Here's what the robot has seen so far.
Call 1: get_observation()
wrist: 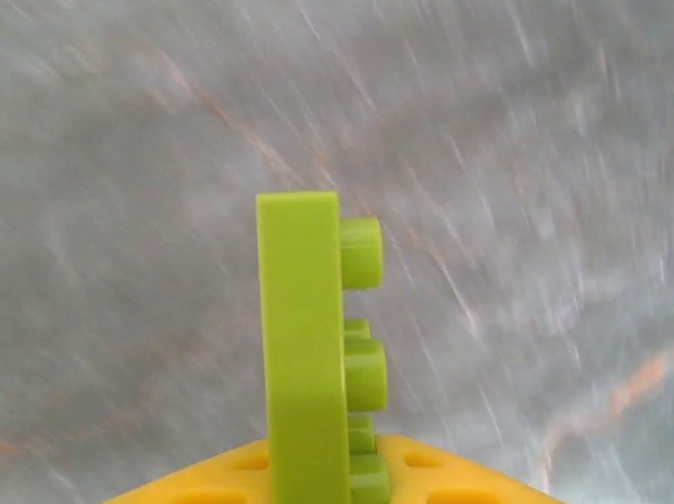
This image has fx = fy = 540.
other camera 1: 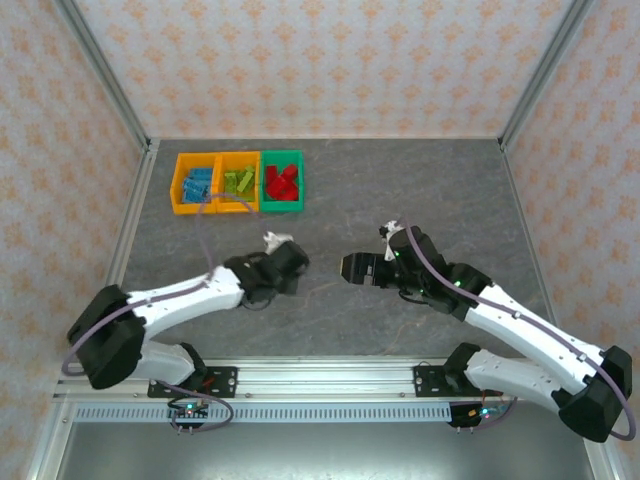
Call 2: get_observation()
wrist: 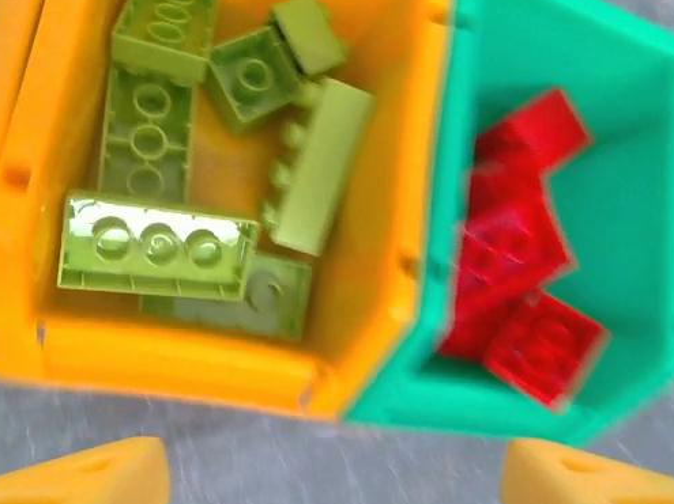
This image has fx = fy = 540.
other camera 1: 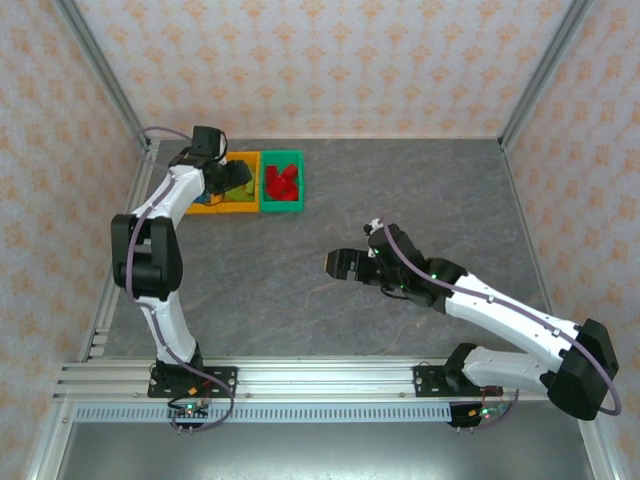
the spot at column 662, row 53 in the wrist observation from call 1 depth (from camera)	18 centimeters
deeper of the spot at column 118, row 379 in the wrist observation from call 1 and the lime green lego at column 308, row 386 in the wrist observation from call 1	the spot at column 118, row 379 in the wrist observation from call 1
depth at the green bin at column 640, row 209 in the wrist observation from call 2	23 centimeters
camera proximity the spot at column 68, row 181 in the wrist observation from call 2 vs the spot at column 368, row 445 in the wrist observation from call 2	the spot at column 68, row 181 in the wrist observation from call 2
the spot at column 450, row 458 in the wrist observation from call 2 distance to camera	26 centimeters
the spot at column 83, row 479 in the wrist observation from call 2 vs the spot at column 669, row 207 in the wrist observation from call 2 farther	the spot at column 669, row 207 in the wrist observation from call 2
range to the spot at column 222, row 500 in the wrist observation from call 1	7 centimeters
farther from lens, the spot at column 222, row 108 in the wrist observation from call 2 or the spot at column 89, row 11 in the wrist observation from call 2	the spot at column 222, row 108 in the wrist observation from call 2
